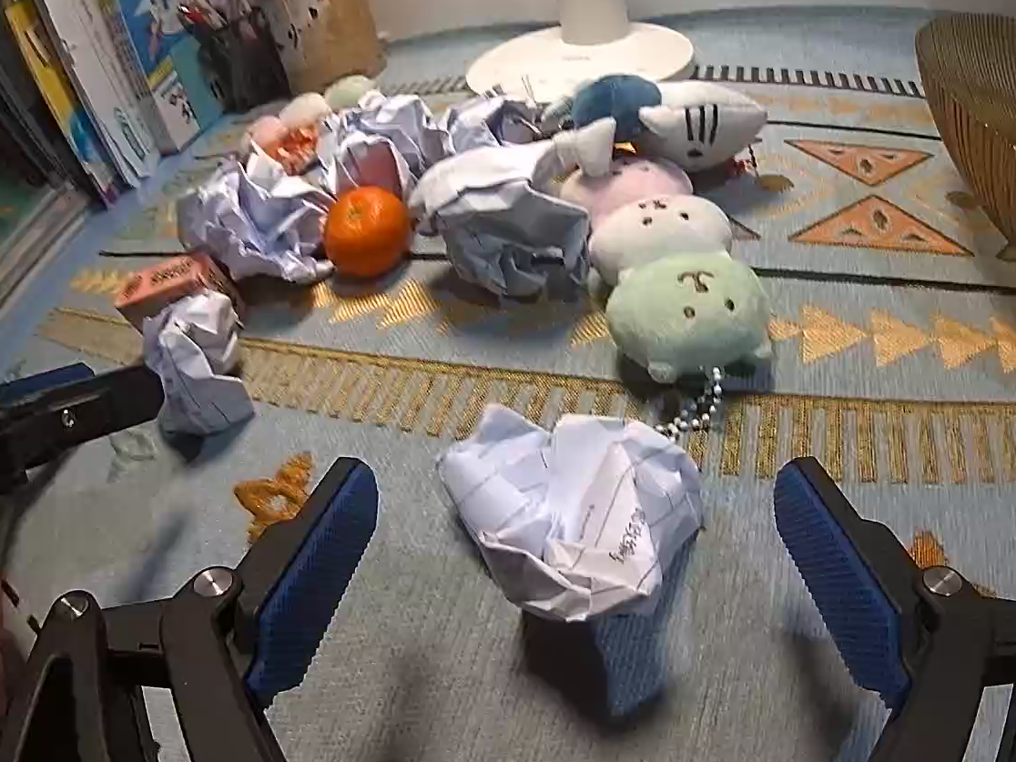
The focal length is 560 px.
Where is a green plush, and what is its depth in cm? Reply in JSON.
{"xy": [679, 313], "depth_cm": 16.2}
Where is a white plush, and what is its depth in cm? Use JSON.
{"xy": [654, 228], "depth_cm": 18.7}
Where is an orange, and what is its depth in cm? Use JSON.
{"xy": [365, 236], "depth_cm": 22.1}
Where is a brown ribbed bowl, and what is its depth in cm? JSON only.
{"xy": [1008, 87], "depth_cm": 23.7}
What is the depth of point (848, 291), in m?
0.195
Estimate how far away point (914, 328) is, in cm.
17.6
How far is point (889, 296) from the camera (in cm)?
18.9
